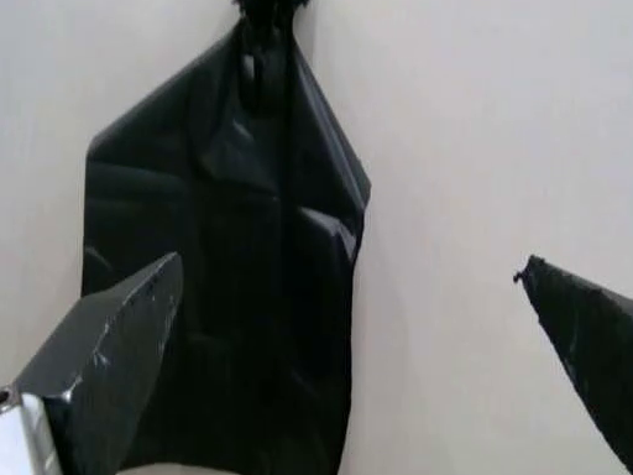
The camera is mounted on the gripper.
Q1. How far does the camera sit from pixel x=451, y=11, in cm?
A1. 38.8 centimeters

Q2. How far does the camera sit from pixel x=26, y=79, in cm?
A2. 44.6 centimeters

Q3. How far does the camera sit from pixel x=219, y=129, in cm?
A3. 39.9 centimeters

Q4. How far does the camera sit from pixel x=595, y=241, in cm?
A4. 37.7 centimeters

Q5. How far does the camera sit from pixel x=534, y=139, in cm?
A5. 38.2 centimeters

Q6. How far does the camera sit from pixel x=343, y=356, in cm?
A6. 32.6 centimeters

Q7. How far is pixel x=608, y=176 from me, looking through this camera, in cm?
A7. 37.4 centimeters

